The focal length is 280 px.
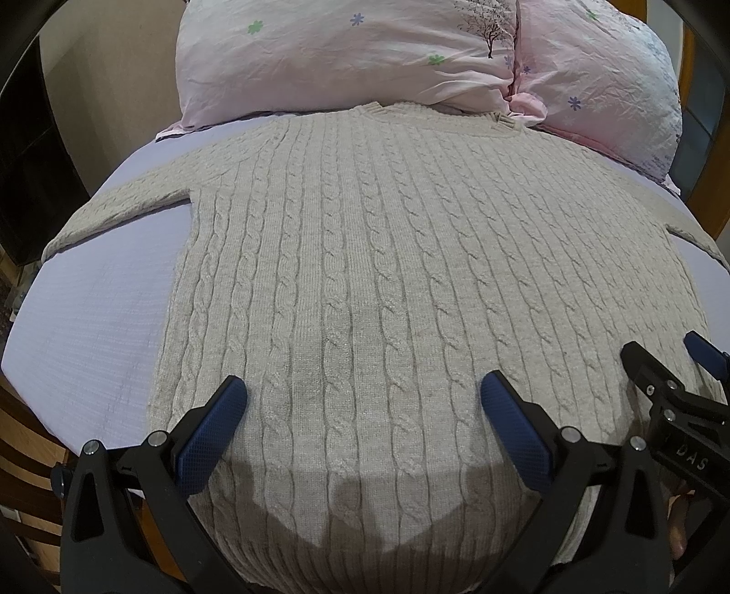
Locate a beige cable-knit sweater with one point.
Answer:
(365,274)

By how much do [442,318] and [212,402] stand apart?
0.115 metres

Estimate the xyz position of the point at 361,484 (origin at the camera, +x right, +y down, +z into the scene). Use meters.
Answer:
(-0.002, 0.079, 0.100)

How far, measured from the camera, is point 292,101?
0.308 metres

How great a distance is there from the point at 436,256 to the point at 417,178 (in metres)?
0.086

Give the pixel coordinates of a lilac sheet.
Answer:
[91, 311]

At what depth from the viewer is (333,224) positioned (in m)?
0.181

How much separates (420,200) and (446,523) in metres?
0.200

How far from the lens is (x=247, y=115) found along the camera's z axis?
1.081 ft

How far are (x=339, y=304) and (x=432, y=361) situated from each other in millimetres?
56

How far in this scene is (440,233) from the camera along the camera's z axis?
0.574 ft

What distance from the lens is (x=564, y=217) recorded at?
0.186 meters

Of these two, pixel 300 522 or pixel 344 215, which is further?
pixel 344 215

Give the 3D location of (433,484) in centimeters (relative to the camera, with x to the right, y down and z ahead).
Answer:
(2.9, 8.0, 9.8)

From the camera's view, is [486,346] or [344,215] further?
[344,215]

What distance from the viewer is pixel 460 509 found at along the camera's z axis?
0.090 meters

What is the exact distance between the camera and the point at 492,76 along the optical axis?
275 millimetres

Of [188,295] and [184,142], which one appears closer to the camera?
[188,295]

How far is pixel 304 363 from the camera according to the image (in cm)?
13.1
